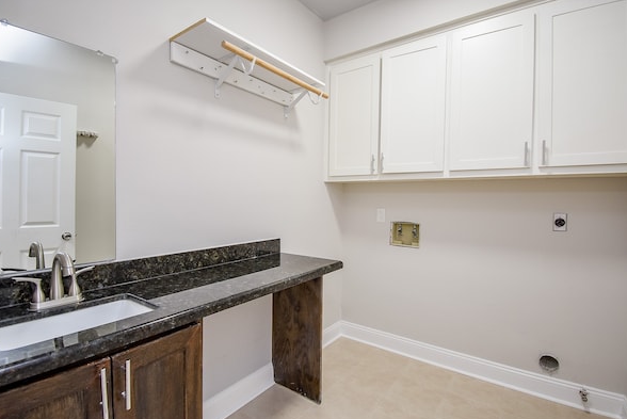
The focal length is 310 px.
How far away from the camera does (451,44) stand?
2040 mm

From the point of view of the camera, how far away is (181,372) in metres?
1.06

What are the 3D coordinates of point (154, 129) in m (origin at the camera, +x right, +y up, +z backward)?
(-0.77, 0.39, -1.49)

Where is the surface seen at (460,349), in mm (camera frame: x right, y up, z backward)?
(1100, -1046, -2281)

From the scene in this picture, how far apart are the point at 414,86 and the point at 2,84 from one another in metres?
2.17

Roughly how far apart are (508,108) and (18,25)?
7.76 feet

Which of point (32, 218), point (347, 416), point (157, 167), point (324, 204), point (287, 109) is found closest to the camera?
point (32, 218)

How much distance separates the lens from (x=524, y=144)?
1.80 metres

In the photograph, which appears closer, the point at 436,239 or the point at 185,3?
the point at 185,3

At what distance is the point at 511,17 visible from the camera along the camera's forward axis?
6.04 feet

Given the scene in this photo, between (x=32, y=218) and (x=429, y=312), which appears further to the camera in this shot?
(x=429, y=312)

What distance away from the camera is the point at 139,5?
1421 millimetres

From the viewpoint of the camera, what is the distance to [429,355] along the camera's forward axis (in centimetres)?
239

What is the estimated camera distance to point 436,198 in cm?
238

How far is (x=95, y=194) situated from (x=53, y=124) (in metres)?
0.30

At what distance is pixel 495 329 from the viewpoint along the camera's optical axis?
2.16m

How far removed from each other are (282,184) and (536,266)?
71.3 inches

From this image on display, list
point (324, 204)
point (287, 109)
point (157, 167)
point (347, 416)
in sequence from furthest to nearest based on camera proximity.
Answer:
1. point (324, 204)
2. point (287, 109)
3. point (347, 416)
4. point (157, 167)

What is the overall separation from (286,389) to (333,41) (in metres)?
2.68

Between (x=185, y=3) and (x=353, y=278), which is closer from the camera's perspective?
(x=185, y=3)

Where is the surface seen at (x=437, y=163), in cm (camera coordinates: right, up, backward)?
(85, 31, -209)

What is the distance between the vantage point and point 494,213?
2.16 metres

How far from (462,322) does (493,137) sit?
135 centimetres
